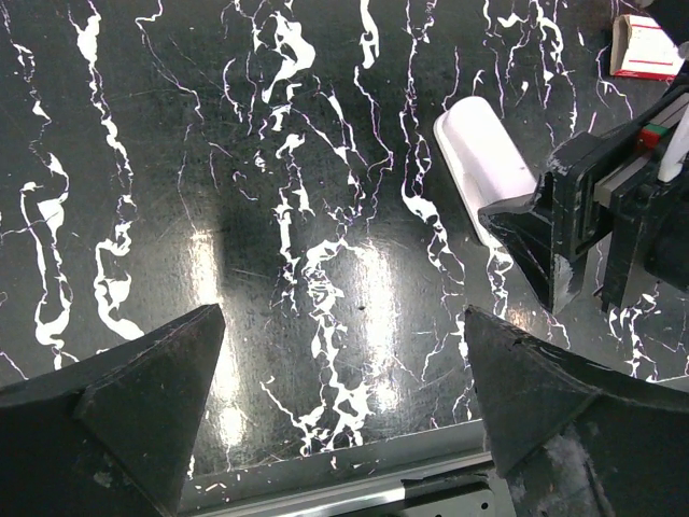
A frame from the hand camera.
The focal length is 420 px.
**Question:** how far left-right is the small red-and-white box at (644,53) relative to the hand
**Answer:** right by 22.5 centimetres

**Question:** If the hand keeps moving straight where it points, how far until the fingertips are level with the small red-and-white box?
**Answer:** 24.2 centimetres

